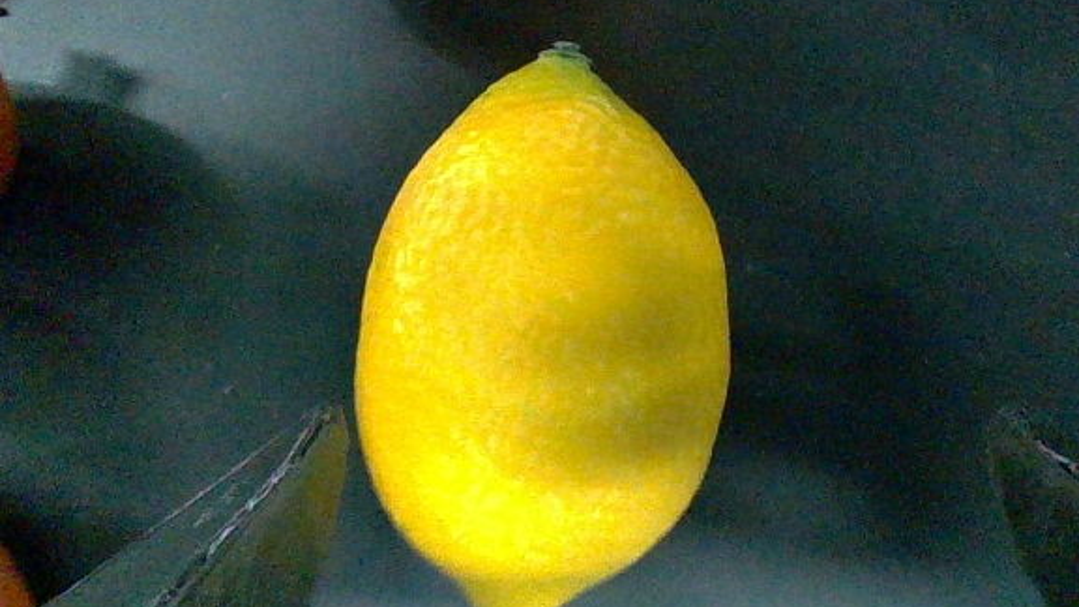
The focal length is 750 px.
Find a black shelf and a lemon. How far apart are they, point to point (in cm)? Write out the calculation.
Black shelf: at (900, 184), depth ≈ 17.7 cm
Lemon: at (546, 336), depth ≈ 10.4 cm
Offset in the image plane ≈ 8.4 cm
Depth offset = 17.7 - 10.4 = 7.3 cm
Total distance = sqrt(offset in the image plane^2 + depth offset^2) = sqrt(8.4^2 + 7.3^2) = 11.1 cm
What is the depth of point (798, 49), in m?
0.189
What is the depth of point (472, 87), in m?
0.188
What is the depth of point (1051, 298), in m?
0.167
